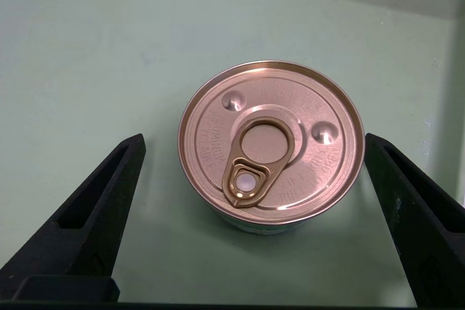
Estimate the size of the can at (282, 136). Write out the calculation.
Physical size ≈ 6.5 cm
Opposite edges: (190, 183), (351, 102)
Size in pixels = √((351 - 190)² + (183 - 102)²) = 180 px
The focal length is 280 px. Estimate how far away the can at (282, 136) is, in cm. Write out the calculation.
Depth = focal length × physical size / size in pixels = 280 × 6.5 / 180 = 10.1 cm
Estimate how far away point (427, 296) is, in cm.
7.5
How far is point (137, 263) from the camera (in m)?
0.123
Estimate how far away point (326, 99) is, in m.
0.106
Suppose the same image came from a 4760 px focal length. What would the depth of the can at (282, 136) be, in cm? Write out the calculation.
Depth = focal length × physical size / size in pixels = 4760 × 6.5 / 180 = 171.9 cm
